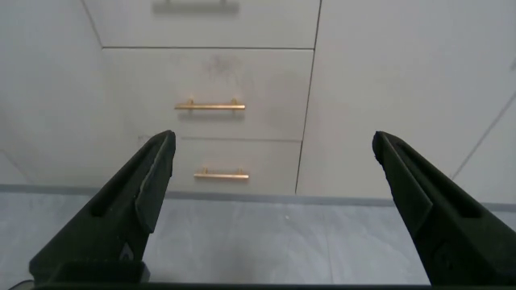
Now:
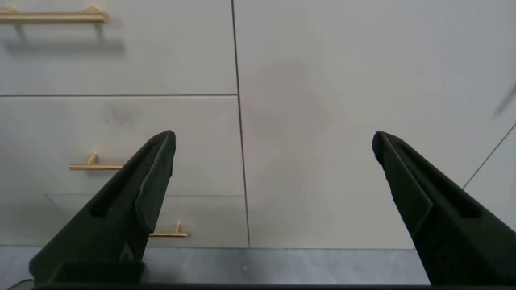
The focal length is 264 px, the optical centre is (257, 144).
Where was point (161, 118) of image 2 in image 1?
[252, 68]
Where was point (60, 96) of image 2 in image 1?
[181, 47]
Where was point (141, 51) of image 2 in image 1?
[251, 13]
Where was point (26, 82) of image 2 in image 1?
[161, 35]
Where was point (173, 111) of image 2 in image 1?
[262, 62]
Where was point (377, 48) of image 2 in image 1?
[423, 15]
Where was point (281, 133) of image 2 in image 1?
[341, 84]
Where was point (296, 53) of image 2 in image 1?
[363, 17]
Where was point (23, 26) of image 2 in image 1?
out of view
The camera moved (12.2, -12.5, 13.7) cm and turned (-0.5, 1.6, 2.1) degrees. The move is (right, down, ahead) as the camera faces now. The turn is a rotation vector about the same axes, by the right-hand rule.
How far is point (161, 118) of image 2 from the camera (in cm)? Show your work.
In image 1: (252, 68)
Lens distortion: small
With the camera's turn undone = (252, 68) rotated by (0.5, -1.6, -2.1) degrees = (242, 66)
Shift in x = 242 - 161 = 81 px
Pixels from centre = 242 - 257 = -15 px
Depth = (focal length * move right - pixels from centre * move ahead) / shift = (264 * 12.2 - (-15) * 13.7) / 81 = (3220.8 - (-205.5)) / 81 = 3426.3 / 81 = 42.3 cm
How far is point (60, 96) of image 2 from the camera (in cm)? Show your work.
In image 1: (181, 47)
Lens distortion: small
With the camera's turn undone = (181, 47) rotated by (0.5, -1.6, -2.1) degrees = (169, 47)
Shift in x = 169 - 60 = 109 px
Pixels from centre = 169 - 257 = -88 px
Depth = (focal length * move right - pixels from centre * move ahead) / shift = (264 * 12.2 - (-88) * 13.7) / 109 = (3220.8 - (-1205.6)) / 109 = 4426.4 / 109 = 40.6 cm
